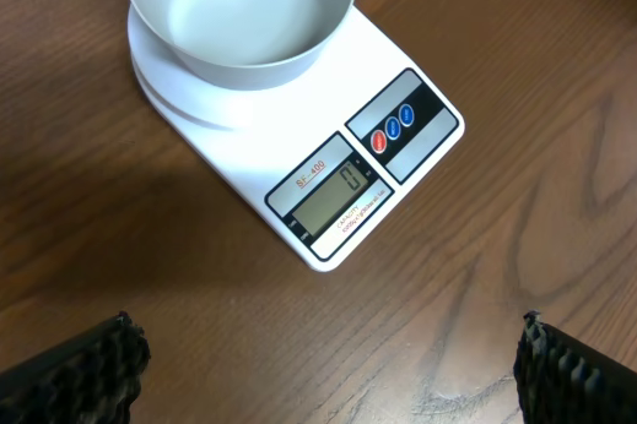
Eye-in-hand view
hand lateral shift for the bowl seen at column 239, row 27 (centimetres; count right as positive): -5.9
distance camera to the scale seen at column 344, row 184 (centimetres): 25.5
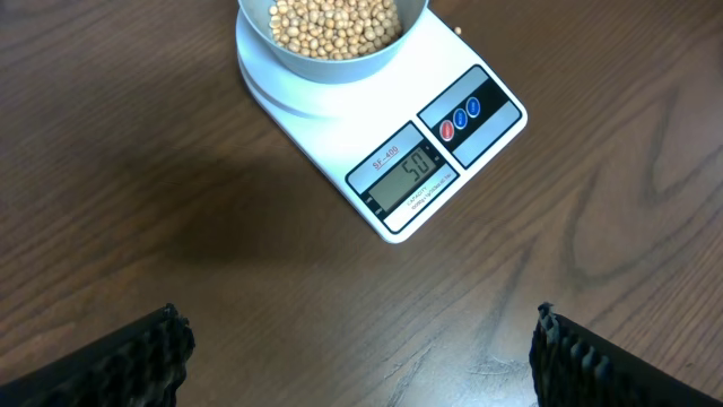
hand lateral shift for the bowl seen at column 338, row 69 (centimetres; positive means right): -1.5
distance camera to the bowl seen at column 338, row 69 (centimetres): 22.3
